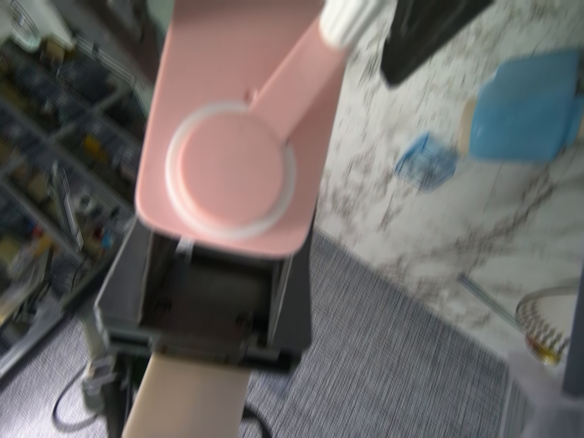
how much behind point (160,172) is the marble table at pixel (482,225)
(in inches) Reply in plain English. Measured from the camera, the marble table at pixel (482,225) sits behind point (160,172) by 12.0 inches.
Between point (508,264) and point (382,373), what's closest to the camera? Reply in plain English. Looking at point (508,264) and point (382,373), the camera sits closer to point (508,264).
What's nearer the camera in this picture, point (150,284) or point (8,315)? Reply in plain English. Of point (150,284) and point (8,315), the lower depth value goes to point (150,284).
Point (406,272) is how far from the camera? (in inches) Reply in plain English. The distance between the camera and point (406,272) comes out to 22.1 inches.
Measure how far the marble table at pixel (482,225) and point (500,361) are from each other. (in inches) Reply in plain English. The marble table at pixel (482,225) and point (500,361) are 19.1 inches apart.
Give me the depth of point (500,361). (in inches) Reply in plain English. Point (500,361) is at a depth of 25.4 inches.
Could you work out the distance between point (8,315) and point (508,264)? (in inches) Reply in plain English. In the real scene, point (8,315) and point (508,264) are separated by 33.3 inches, point to point.
